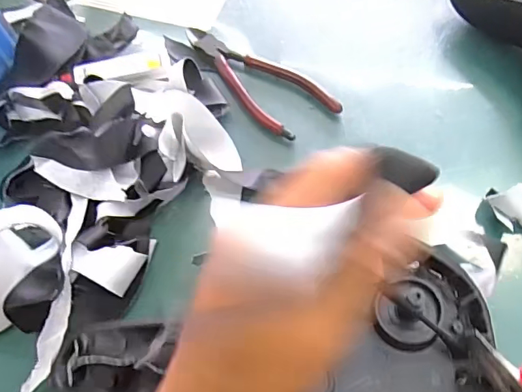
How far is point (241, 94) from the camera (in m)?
0.40
